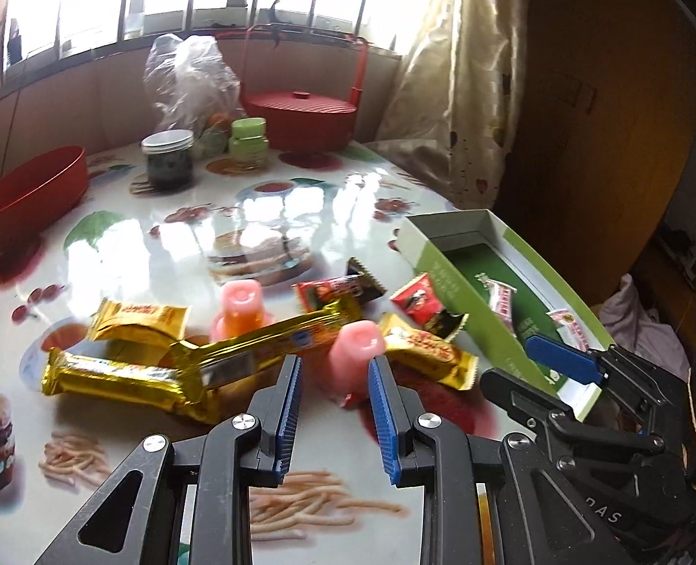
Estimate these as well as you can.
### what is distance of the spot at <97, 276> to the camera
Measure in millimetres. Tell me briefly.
The range from the camera to the spot at <97, 276> is 194 mm.

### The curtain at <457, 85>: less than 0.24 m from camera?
No.

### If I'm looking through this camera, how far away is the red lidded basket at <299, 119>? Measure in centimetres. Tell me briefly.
The camera sees the red lidded basket at <299, 119> at a depth of 41.6 cm.

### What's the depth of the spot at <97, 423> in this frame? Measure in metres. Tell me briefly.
The spot at <97, 423> appears at a camera distance of 0.118 m.

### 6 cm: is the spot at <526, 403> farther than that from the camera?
Yes.

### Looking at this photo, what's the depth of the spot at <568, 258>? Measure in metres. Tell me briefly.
The spot at <568, 258> lies at roughly 0.791 m from the camera.

